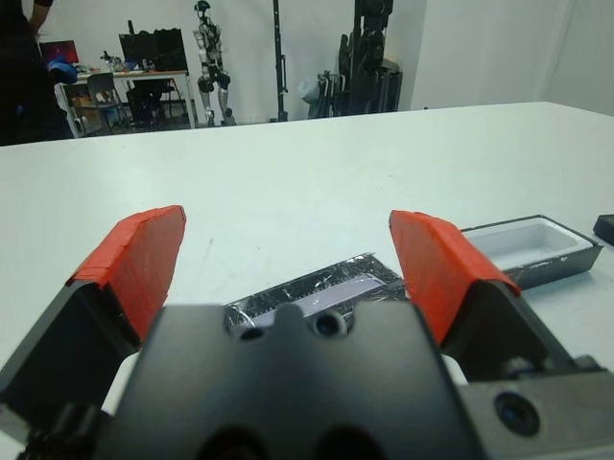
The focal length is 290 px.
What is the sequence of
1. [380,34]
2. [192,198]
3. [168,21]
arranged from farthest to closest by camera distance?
[168,21] > [380,34] > [192,198]

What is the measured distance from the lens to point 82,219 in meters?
0.286

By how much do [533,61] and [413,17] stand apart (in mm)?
726

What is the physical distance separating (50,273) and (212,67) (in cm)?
166.3

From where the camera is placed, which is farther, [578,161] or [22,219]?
[578,161]

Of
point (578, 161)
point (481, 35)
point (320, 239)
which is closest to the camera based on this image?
point (320, 239)

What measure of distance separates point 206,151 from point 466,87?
1.843 metres

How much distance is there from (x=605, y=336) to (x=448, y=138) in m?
0.419

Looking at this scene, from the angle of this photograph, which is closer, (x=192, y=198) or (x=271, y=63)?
(x=192, y=198)

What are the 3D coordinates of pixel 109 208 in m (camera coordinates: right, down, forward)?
(-0.189, -0.035, 0.304)

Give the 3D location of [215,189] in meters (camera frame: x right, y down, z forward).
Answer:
(-0.085, -0.060, 0.334)

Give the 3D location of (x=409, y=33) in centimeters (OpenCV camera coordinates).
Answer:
(67.2, -116.3, 159.6)

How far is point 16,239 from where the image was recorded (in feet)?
0.856

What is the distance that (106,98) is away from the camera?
2.026 metres

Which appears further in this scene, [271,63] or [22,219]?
[271,63]

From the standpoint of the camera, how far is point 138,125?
7.315 feet

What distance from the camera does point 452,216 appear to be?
0.274 m

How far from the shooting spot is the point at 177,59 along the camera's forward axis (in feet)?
5.999

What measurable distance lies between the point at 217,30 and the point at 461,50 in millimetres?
1316

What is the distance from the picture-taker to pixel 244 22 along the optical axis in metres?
1.577

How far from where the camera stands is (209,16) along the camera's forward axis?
5.032 feet

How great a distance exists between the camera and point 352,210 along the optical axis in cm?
28.7

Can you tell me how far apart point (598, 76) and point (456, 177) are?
70.57 inches
